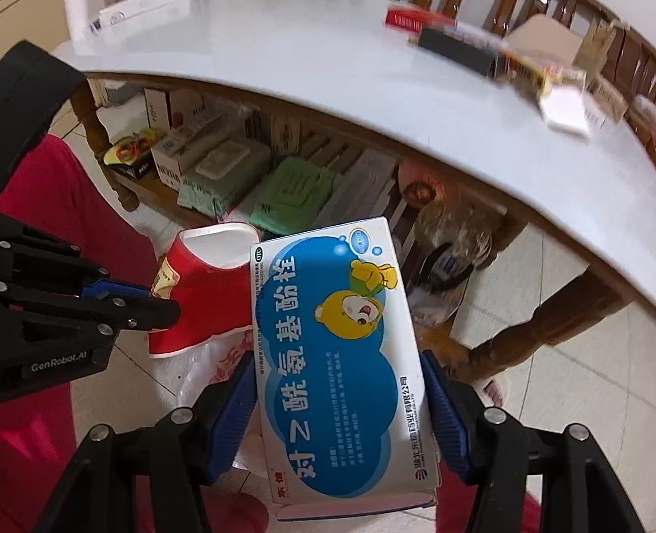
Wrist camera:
Estimate how far the surface at (429, 386) lies from the surface at (246, 457) in the physical scene. Reply in plain English. -> As the crow flies, the surface at (246, 457) to the surface at (429, 386) is 12.0 inches.
Out of the surface at (280, 102) and the surface at (320, 208), which one is the farther away? Reply in plain English. -> Looking at the surface at (280, 102) and the surface at (320, 208), the one further back is the surface at (320, 208).
Which sits in front relative to the camera, the surface at (125, 117) or the surface at (313, 434)? Reply in plain English. -> Between the surface at (313, 434) and the surface at (125, 117), the nearer to the camera turns out to be the surface at (313, 434).
closest to cam between the surface at (246, 457) and the surface at (348, 443)? Reply in plain English. -> In this photo, of the surface at (246, 457) and the surface at (348, 443), the one closer to the camera is the surface at (348, 443).
What's the camera depth reading for the surface at (429, 386)? Reply in plain English. -> In this image, the depth of the surface at (429, 386) is roughly 3.7 inches.
